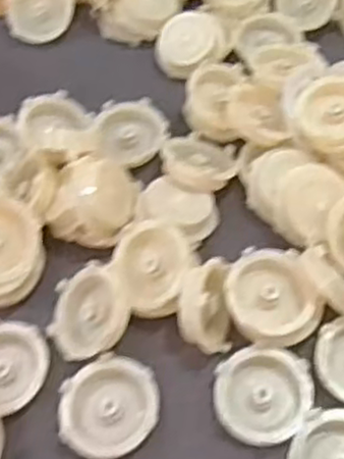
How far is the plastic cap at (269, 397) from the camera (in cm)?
44.0
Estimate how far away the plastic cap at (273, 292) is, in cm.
46.6
